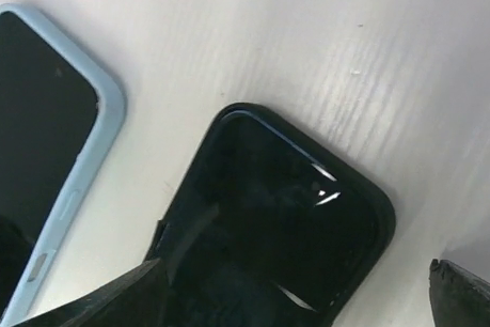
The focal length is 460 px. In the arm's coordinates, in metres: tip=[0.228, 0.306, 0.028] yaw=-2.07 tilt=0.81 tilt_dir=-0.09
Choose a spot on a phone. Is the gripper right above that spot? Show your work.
Phone: pixel (277, 226)
Going straight down, the gripper lands at: (312, 259)
Gap right in the picture ≈ -0.013 m
Gap up in the picture ≈ 0.011 m
Picture right, in the arm's axes = (cos(yaw), sin(yaw)) = (cos(-2.07), sin(-2.07)) = (-0.479, -0.878)
Picture up, in the arm's axes = (-sin(yaw), cos(yaw)) = (0.878, -0.479)
Move = gap right × picture right + gap up × picture up = -0.013 × (-0.479, -0.878) + 0.011 × (0.878, -0.479) = (0.016, 0.006) m
Target = tip + move = (0.228, 0.306) + (0.016, 0.006) = (0.244, 0.312) m
Distance to move = √(0.016² + 0.006²) = 0.017 m
Lined up (within 0.02 m)? 0.017 < 0.02, so yes
